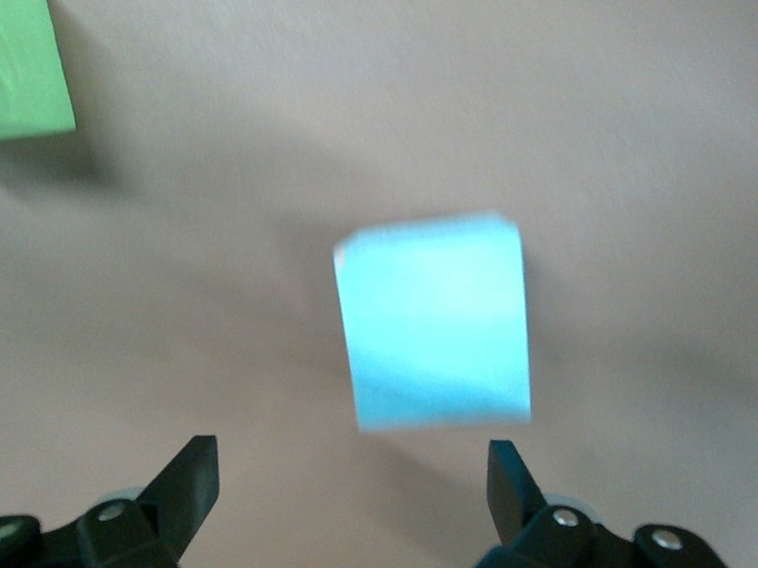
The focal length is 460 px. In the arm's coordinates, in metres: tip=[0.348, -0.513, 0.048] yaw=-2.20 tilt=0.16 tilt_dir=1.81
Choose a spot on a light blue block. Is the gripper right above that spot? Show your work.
Light blue block: pixel (432, 302)
Spot straight below the gripper: (373, 393)
Offset right in the picture ≈ 0.027 m
Offset up in the picture ≈ 0.061 m
Picture right, in the arm's axes = (cos(yaw), sin(yaw)) = (cos(-2.20), sin(-2.20)) = (-0.589, -0.808)
Picture up, in the arm's axes = (-sin(yaw), cos(yaw)) = (0.808, -0.589)
Move = offset right × picture right + offset up × picture up = 0.027 × (-0.589, -0.808) + 0.061 × (0.808, -0.589) = (0.033, -0.058) m
New position = tip + move = (0.348, -0.513) + (0.033, -0.058) = (0.381, -0.571) m
Length of the move = √(0.033² + (-0.058)²) = 0.067 m
Lined up (within 0.02 m)? 0.067 ≥ 0.02, so no
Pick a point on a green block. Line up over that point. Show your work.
Green block: pixel (36, 103)
Spot straight below the gripper: (373, 393)
Offset right in the picture ≈ -0.138 m
Offset up in the picture ≈ 0.134 m
Picture right, in the arm's axes = (cos(yaw), sin(yaw)) = (cos(-2.20), sin(-2.20)) = (-0.589, -0.808)
Picture up, in the arm's axes = (-sin(yaw), cos(yaw)) = (0.808, -0.589)
Move = offset right × picture right + offset up × picture up = -0.138 × (-0.589, -0.808) + 0.134 × (0.808, -0.589) = (0.190, 0.033) m
New position = tip + move = (0.348, -0.513) + (0.190, 0.033) = (0.538, -0.480) m
Length of the move = √(0.190² + 0.033²) = 0.193 m
Lined up before the move (within 0.02 m)? 0.193 ≥ 0.02, so no
